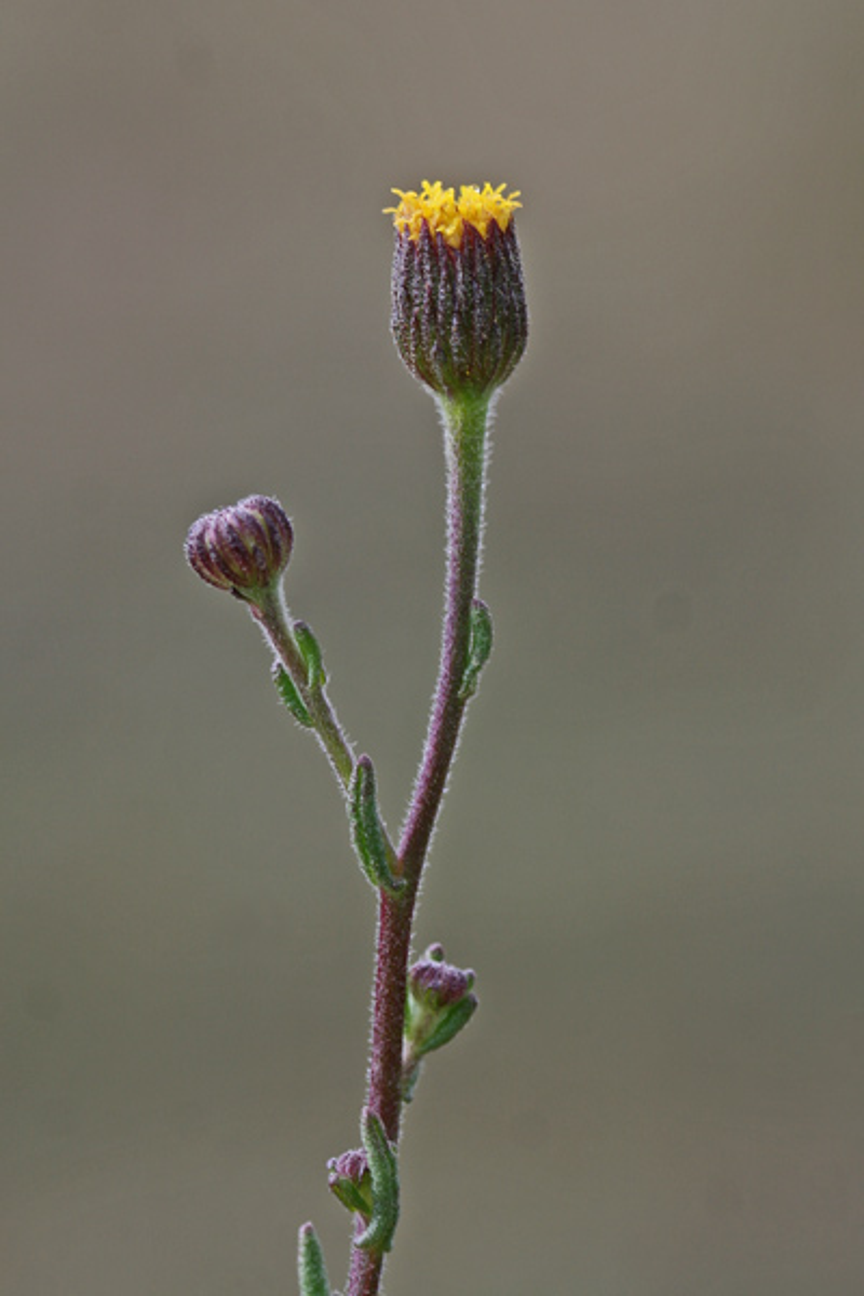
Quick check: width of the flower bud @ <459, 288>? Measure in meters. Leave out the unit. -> 0.007
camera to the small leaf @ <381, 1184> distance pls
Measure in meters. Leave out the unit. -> 0.109
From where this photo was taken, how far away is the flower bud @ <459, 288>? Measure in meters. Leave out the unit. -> 0.121
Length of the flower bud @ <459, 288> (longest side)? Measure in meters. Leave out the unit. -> 0.011
